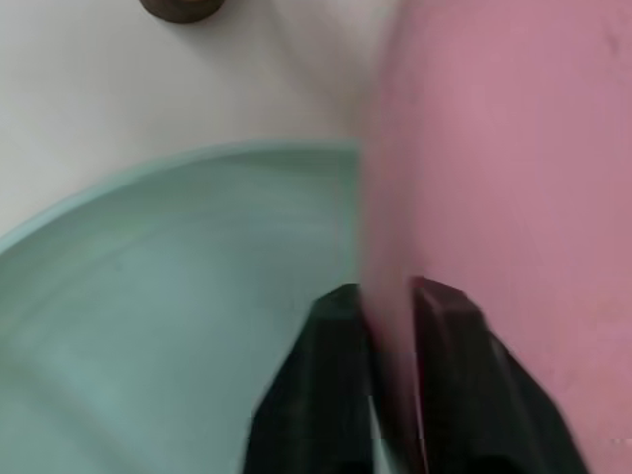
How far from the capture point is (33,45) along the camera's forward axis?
12.7cm

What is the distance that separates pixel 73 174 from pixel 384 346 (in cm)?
8.8

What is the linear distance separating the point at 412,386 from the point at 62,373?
0.278 ft

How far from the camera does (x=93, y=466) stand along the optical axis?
0.124 m

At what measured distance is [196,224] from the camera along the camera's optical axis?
13.3cm

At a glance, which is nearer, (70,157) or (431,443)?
(431,443)

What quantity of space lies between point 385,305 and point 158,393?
0.073 meters

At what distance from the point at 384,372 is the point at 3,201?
0.316 feet

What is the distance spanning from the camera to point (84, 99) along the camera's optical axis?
0.428ft

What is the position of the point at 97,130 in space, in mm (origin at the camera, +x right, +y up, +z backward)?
(-52, 25, -130)

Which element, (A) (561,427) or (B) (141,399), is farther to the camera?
(B) (141,399)

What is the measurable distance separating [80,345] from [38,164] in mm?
43

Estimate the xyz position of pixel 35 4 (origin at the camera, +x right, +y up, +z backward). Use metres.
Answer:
(-0.065, 0.054, -0.127)

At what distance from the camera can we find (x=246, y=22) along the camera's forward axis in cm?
14.0

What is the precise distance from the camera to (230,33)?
0.456 feet

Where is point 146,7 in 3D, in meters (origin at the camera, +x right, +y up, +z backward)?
(-0.041, 0.056, -0.132)

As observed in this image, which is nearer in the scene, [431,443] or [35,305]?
[431,443]

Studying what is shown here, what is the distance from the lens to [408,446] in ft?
0.243

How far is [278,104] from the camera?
5.58 inches

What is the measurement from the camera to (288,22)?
14.3 centimetres

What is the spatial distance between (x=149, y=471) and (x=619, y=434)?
116 mm
